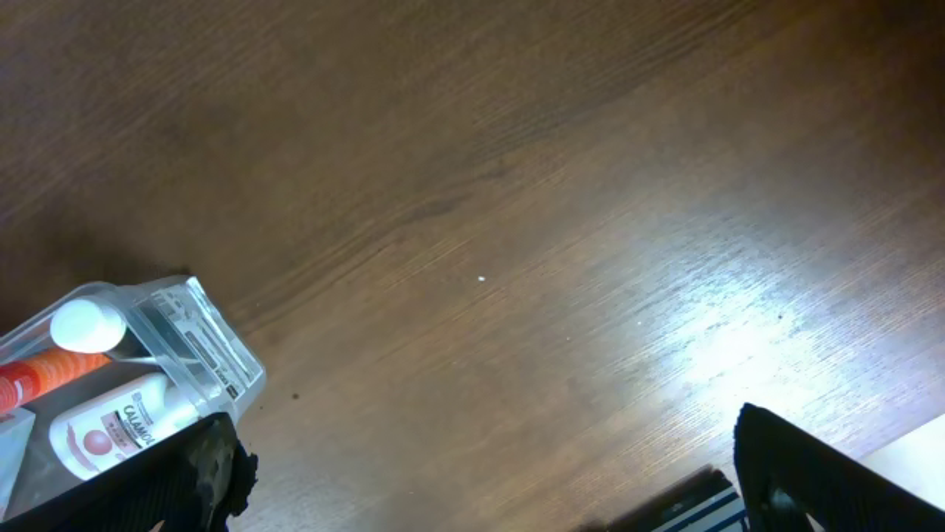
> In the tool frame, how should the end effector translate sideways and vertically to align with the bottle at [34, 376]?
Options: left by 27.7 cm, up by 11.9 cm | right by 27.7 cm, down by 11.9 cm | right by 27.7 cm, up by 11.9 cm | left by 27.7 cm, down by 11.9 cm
left by 27.7 cm, down by 11.9 cm
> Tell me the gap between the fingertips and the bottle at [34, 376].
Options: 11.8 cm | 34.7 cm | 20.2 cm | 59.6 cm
34.7 cm
